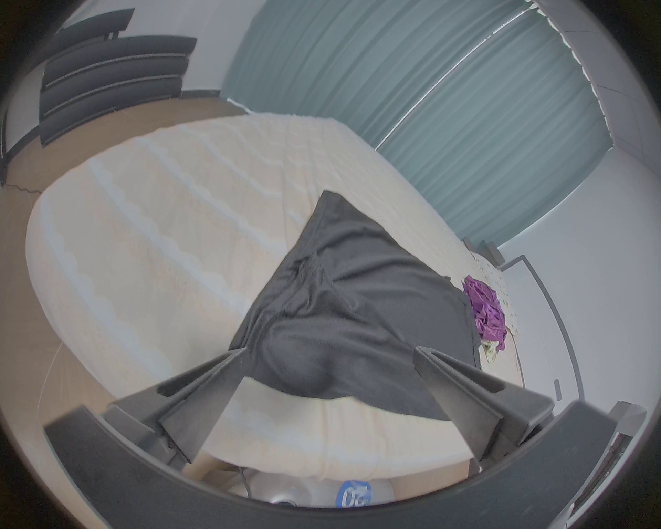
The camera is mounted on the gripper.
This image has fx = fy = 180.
Question: Given the point at (237, 154) and the point at (457, 327), return the one closer to the camera.
Answer: The point at (237, 154).

Question: In terms of distance from the camera, does the point at (256, 183) exceed the point at (408, 245)? (yes/no)
Answer: No.

Question: What distance is there between the point at (457, 327) and the point at (408, 245)?
Answer: 24.5 cm.

